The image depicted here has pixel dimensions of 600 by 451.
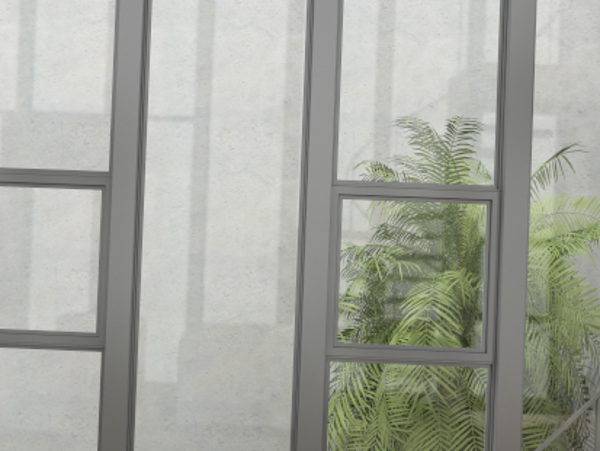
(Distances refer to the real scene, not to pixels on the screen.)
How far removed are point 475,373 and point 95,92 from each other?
2244 millimetres

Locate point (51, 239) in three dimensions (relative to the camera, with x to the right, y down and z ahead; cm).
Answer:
(-119, 7, 609)

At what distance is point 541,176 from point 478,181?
294mm

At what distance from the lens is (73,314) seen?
6081 millimetres

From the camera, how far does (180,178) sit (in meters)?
6.12

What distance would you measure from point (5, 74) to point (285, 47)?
135 centimetres

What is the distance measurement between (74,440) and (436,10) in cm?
267

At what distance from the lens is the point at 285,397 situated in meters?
6.10

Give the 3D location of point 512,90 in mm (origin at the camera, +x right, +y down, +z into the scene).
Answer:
(981, -624, 6070)

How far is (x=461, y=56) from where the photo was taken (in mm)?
6183

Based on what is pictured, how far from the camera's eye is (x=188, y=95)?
6137 millimetres

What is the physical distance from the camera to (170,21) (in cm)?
615

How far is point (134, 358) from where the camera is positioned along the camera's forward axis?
19.9 ft

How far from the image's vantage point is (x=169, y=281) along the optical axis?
610 centimetres

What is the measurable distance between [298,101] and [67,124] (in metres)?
1.11

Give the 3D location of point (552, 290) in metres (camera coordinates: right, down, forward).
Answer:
(1.19, 0.31, 6.16)

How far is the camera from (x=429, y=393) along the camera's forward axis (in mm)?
6122

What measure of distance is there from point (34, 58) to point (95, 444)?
1863 mm
